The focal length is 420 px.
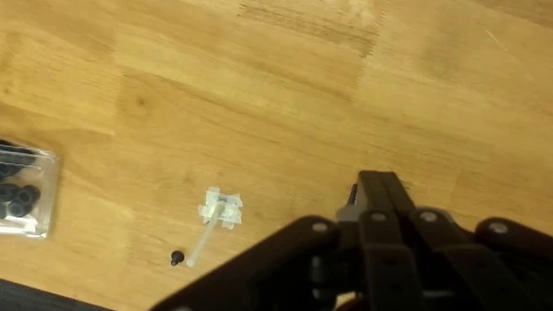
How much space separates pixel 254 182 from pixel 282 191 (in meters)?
0.03

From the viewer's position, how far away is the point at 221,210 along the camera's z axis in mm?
477

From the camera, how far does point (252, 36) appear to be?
41.6 cm

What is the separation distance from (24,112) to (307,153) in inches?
12.21

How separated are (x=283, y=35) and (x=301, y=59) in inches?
1.15

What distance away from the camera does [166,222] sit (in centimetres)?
49.0

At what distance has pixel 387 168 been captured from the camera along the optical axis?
1.442ft

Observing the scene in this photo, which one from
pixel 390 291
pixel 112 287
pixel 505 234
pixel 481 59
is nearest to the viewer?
pixel 390 291

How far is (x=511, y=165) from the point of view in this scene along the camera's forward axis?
0.42 m

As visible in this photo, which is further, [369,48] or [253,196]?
[253,196]

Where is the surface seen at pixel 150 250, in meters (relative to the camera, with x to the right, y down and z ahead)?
(-0.148, 0.112, 0.504)

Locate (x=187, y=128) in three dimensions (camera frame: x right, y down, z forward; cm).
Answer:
(-9.5, -2.9, 45.3)

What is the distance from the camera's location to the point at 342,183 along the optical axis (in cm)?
45.1

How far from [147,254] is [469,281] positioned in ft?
1.54

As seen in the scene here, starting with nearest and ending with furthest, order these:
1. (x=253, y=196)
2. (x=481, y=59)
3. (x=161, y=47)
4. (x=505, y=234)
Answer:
(x=505, y=234) → (x=481, y=59) → (x=161, y=47) → (x=253, y=196)

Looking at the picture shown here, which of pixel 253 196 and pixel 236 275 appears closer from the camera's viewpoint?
pixel 236 275

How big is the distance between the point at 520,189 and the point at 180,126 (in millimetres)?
366

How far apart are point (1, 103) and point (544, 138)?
57.0 cm

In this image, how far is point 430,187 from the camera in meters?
0.44

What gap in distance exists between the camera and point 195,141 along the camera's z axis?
457mm

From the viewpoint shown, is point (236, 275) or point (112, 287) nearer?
point (236, 275)

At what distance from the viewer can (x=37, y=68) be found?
1.484ft

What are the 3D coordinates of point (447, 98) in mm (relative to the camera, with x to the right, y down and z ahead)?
(171, -57, 410)
